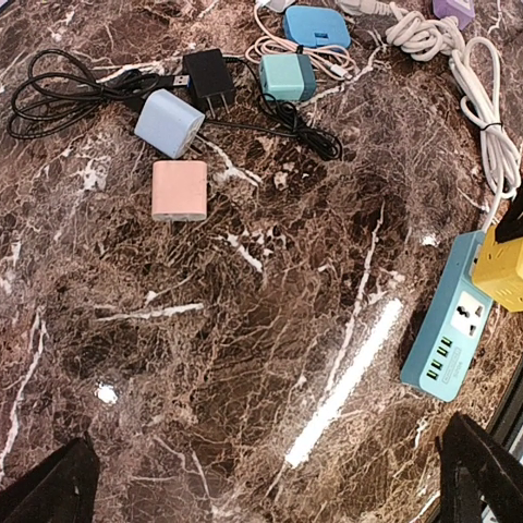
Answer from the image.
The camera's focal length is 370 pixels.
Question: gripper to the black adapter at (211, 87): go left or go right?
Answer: left

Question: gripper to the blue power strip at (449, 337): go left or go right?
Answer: right

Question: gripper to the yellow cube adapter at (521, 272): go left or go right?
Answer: right

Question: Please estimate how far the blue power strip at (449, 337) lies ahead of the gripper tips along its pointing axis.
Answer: about 17.4 cm

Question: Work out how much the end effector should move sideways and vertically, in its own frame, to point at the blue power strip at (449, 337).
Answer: right 17.5 cm, down 8.8 cm

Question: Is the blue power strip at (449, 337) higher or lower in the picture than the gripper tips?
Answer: higher

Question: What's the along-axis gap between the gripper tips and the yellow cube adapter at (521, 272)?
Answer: about 13.5 cm

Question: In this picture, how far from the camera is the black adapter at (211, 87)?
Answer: about 28.7 cm

